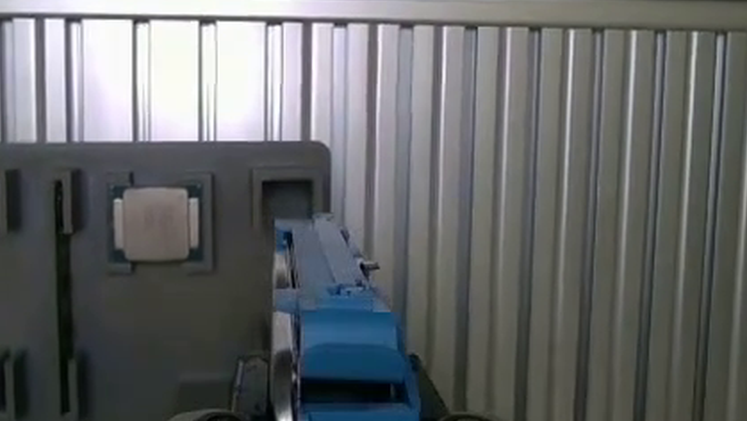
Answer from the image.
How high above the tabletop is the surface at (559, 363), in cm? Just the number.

0.0

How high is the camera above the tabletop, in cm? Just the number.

42.5

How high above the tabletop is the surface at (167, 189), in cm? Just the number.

1.9

